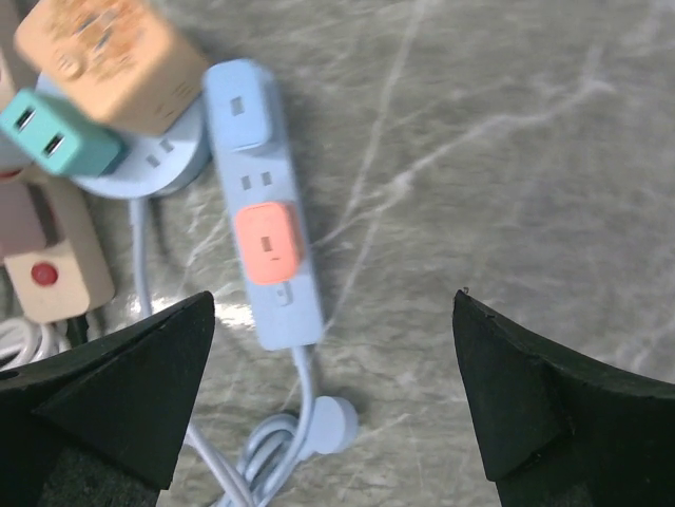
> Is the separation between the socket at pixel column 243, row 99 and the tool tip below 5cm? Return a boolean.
False
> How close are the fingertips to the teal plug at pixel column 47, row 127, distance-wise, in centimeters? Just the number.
17.1
